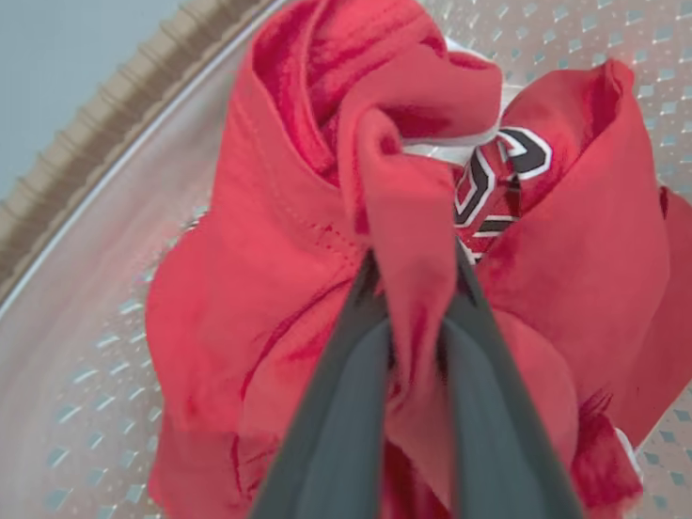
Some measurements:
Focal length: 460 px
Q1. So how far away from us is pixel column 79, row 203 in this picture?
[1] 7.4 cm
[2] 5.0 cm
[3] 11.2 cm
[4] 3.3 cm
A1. [3]

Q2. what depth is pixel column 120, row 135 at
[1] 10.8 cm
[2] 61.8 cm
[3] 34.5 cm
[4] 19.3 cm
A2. [1]

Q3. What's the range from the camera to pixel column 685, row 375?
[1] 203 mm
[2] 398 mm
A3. [1]

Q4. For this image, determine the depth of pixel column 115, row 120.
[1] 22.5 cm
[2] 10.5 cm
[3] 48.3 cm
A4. [2]

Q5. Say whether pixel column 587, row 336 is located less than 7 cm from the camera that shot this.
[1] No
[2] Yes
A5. [1]

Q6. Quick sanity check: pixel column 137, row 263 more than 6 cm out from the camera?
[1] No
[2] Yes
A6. [2]

